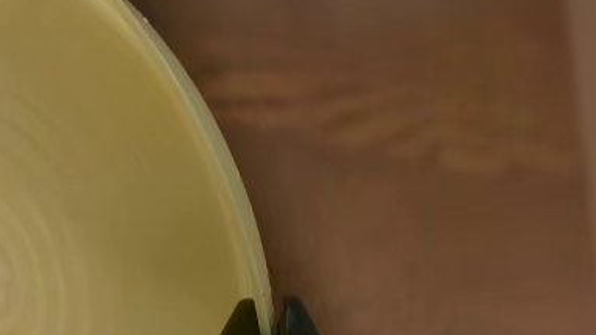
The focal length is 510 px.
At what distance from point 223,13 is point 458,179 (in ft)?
0.803

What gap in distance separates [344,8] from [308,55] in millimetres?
60

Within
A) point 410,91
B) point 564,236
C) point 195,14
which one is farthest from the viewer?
point 564,236

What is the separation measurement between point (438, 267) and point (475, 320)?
0.195 ft

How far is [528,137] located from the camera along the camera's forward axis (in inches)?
20.51

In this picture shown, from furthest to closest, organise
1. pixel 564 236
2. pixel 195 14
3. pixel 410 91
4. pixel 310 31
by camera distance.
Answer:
pixel 564 236
pixel 410 91
pixel 310 31
pixel 195 14

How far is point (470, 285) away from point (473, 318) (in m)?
0.026

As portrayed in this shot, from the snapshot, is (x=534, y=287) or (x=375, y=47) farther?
(x=534, y=287)

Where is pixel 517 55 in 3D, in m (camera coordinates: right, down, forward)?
(0.227, -0.117, 0.537)

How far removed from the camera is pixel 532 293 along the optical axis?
0.476 metres

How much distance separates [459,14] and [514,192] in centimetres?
17.5

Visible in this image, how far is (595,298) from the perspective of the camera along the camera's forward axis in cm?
54.4

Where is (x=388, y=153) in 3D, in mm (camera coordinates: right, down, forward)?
(68, -11, 391)

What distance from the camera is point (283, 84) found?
33.9 cm

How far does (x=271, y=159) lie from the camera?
323mm

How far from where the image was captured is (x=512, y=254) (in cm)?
46.7

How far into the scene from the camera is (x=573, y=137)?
0.579 m

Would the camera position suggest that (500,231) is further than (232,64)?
Yes

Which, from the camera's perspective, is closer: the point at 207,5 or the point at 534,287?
the point at 207,5

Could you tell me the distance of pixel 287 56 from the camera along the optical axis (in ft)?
1.133

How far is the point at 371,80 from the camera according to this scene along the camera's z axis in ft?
1.289

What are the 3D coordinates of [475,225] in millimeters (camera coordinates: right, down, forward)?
(150, 49, 442)

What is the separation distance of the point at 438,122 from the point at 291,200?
0.173m
